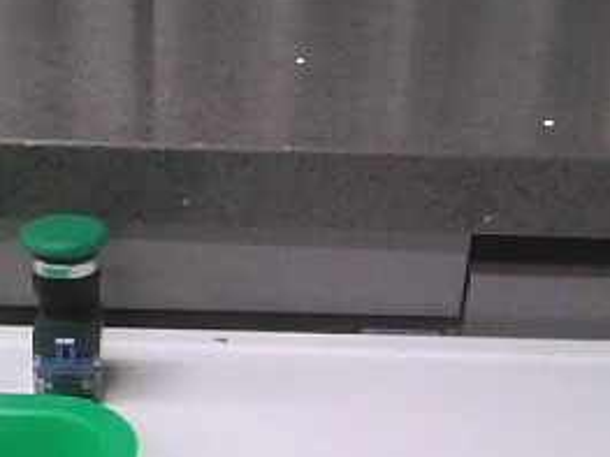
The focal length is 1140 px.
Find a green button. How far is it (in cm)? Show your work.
Location: (68, 240)
Edges: (19, 237), (107, 237)
Apparent span = 107 − 19 = 88 px
Physical span ≈ 3.7 cm
Depth = focal length × physical span / apparent span = 1140 × 3.7 / 88 = 47.9 cm
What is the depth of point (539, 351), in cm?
54.8
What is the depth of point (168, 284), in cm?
56.4
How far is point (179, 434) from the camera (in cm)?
47.9
